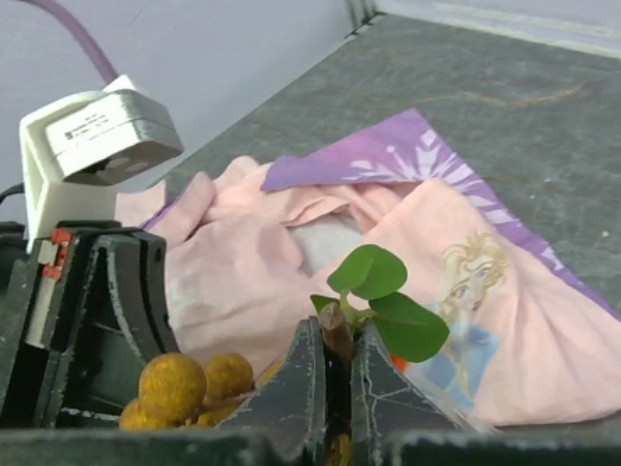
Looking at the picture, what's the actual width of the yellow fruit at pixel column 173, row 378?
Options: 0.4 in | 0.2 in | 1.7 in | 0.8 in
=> 0.8 in
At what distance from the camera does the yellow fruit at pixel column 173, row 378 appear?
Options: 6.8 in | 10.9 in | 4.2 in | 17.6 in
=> 6.8 in
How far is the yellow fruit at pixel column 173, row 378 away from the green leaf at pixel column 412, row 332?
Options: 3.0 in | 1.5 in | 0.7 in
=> 3.0 in
